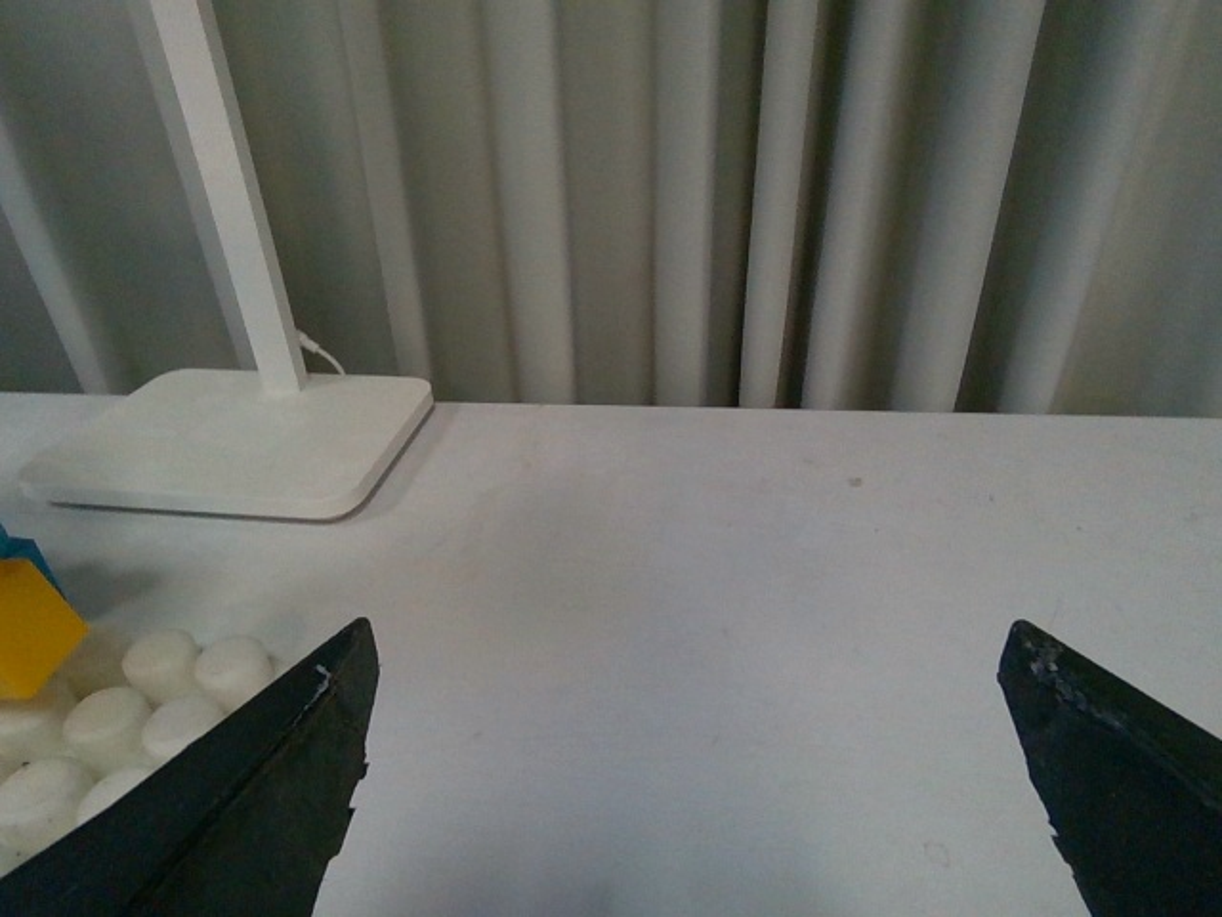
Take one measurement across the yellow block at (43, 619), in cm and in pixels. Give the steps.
Physical size ≈ 3.6 cm
Edges: (43, 575), (43, 684)
Size in pixels = 684 - 575 = 109 px
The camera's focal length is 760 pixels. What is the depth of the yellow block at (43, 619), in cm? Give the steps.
Depth = focal length · physical size / size in pixels = 760 · 3.6 / 109 = 25.1 cm
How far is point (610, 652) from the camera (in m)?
0.338
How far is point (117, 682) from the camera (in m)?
0.295
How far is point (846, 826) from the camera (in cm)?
26.2
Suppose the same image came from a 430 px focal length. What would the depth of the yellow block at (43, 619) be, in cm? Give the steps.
Depth = focal length · physical size / size in pixels = 430 · 3.6 / 109 = 14.2 cm
